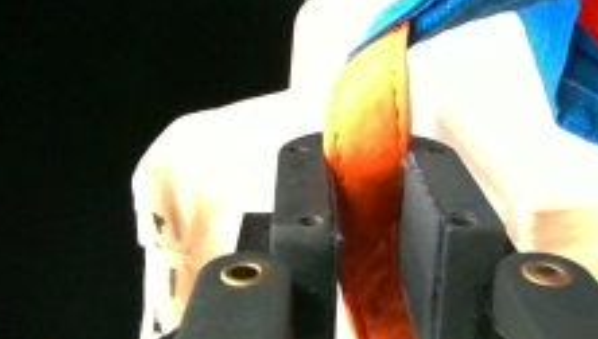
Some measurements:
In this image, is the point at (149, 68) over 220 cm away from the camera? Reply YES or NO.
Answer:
NO
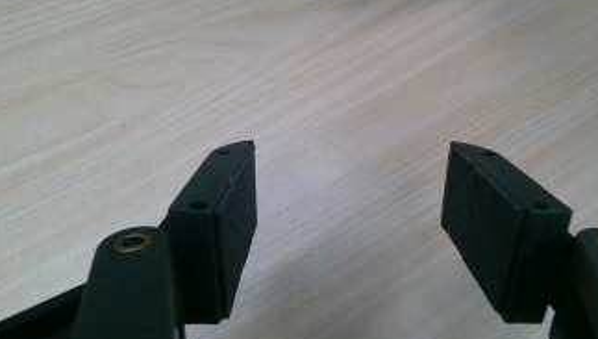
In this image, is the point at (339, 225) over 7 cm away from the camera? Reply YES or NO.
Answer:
YES
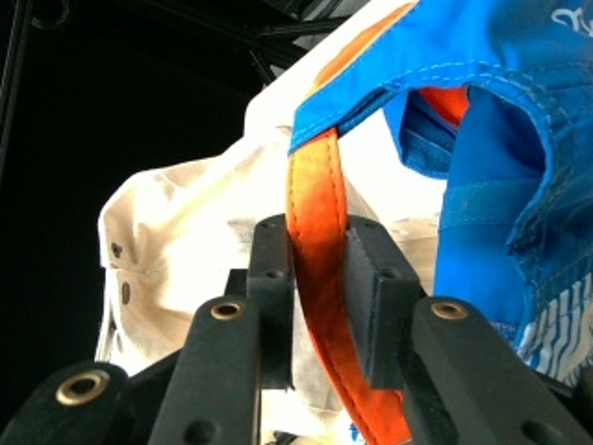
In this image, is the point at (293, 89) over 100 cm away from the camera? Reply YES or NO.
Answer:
NO
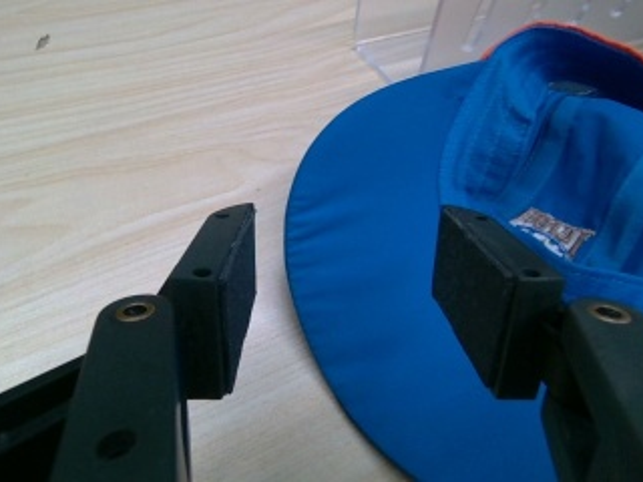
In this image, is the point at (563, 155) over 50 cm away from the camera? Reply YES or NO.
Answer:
NO
